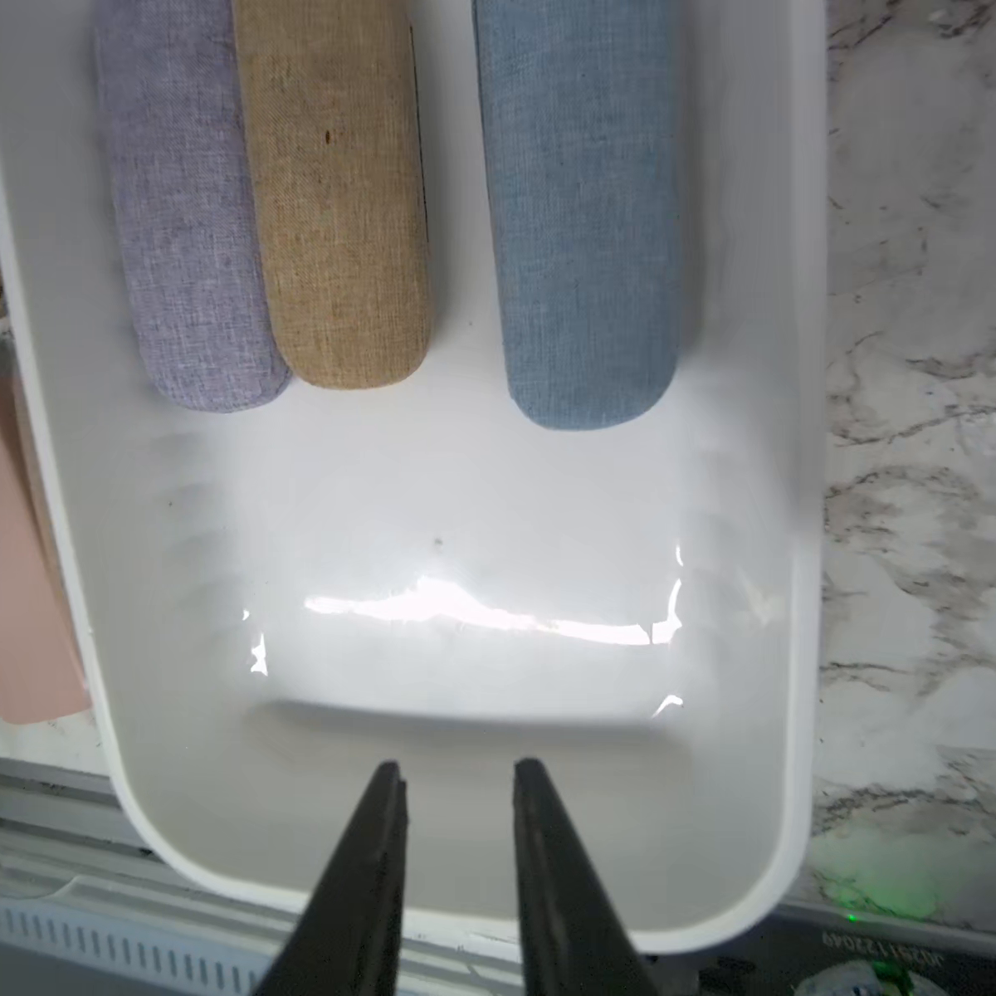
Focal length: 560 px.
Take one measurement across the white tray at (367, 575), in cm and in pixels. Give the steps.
Physical size: about 25.0 cm
Opposite edges: (43, 475), (822, 475)
Size in the image = 822 - 43 = 779 px
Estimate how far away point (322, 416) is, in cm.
24.3
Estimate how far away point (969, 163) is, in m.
0.19
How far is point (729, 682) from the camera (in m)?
0.21
